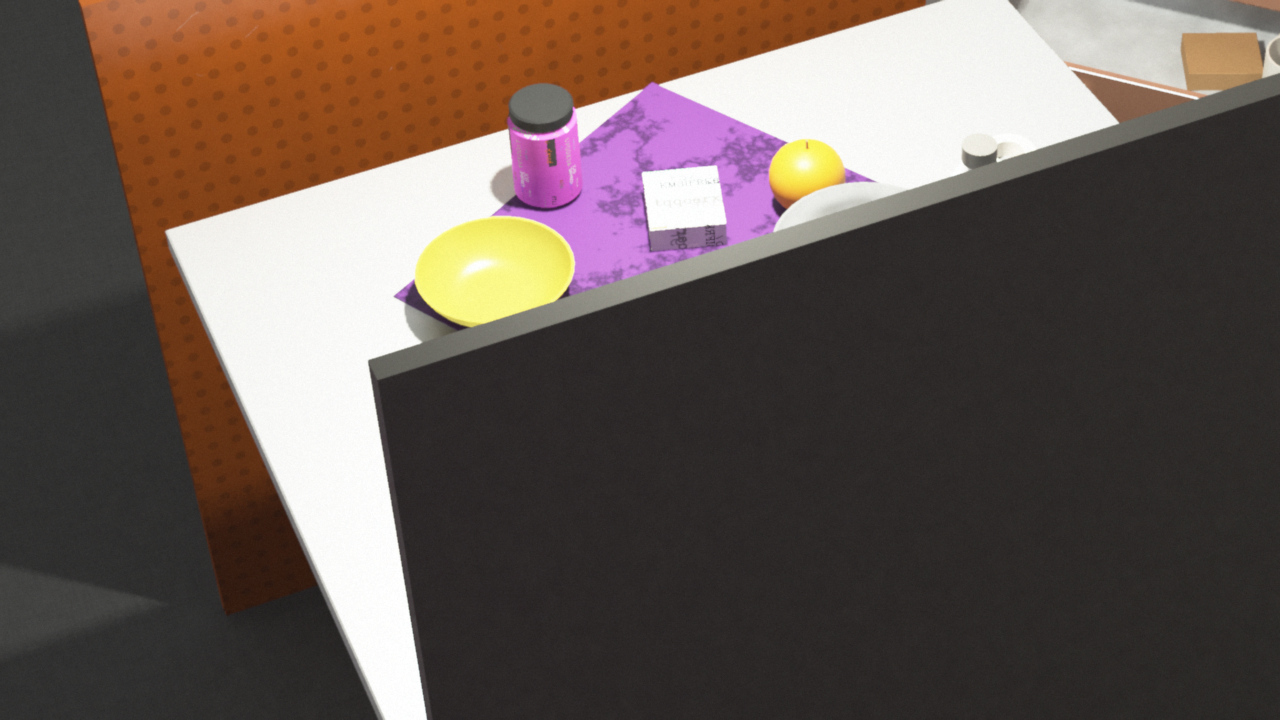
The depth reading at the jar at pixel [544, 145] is 2.57 meters.
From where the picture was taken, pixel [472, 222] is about 2.56 meters away.
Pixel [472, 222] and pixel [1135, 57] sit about 1.22 meters from each other.
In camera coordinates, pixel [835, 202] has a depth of 2.56 meters.
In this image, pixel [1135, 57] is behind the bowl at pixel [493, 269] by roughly 0.87 meters.
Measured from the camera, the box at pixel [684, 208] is 2.58 meters away.
